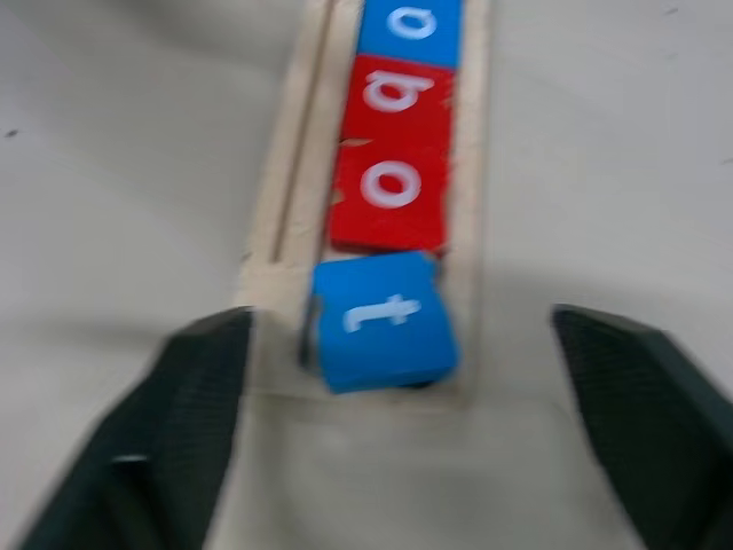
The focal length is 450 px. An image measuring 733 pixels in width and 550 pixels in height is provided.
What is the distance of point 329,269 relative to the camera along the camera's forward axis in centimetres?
10.9

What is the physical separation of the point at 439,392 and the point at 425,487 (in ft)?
0.074

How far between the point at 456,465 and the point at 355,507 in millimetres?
26

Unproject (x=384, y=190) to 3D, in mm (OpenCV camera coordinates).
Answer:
(6, -23, 122)

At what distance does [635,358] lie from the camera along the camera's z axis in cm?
7.3

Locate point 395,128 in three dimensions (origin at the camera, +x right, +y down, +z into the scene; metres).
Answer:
(0.010, -0.042, 0.130)

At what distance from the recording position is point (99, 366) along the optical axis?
112 millimetres

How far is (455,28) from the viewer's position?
0.146 metres

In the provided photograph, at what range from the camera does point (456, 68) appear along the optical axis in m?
0.140

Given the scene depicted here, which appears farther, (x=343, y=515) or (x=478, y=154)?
(x=478, y=154)

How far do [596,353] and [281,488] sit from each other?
75mm

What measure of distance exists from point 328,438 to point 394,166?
0.241ft

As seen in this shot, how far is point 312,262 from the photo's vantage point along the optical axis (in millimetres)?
125

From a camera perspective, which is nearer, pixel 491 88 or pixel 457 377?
pixel 457 377

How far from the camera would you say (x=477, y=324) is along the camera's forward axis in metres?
0.121

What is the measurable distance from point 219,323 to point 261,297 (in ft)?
0.125

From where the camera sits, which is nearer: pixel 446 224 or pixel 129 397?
pixel 129 397

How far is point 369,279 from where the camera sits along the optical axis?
10.8 centimetres

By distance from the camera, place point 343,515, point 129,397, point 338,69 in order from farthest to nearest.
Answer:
point 338,69
point 343,515
point 129,397

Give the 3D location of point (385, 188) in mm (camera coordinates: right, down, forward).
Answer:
(7, -24, 122)

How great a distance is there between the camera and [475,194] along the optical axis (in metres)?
0.135

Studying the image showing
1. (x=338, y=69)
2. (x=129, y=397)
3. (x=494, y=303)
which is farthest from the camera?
(x=338, y=69)

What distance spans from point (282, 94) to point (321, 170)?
3.2cm
